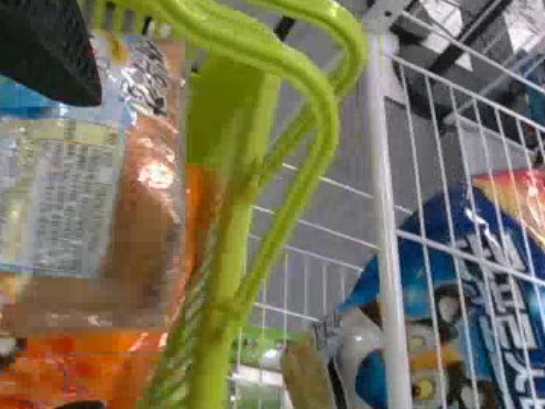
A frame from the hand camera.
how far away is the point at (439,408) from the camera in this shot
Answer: Around 16.9 inches.
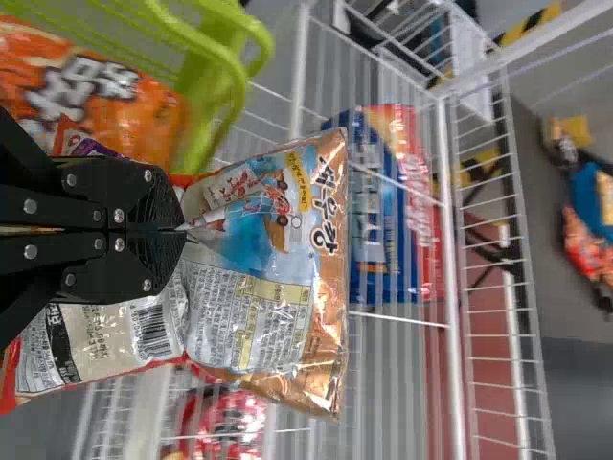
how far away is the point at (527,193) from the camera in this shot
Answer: Around 45.3 inches.
